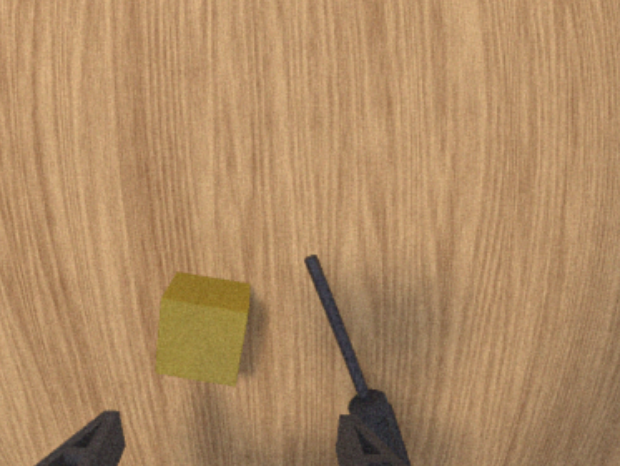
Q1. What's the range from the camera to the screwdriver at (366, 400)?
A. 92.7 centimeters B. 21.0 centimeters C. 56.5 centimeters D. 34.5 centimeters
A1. B

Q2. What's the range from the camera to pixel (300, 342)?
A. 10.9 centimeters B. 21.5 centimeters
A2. B

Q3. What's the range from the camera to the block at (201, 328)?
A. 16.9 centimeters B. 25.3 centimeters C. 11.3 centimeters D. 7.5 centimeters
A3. A

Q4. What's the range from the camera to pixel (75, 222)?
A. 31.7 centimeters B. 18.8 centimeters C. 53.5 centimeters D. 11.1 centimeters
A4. B

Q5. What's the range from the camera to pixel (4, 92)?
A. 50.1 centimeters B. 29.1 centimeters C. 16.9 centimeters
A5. C

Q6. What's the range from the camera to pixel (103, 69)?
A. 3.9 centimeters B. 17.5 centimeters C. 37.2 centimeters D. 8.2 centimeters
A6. B

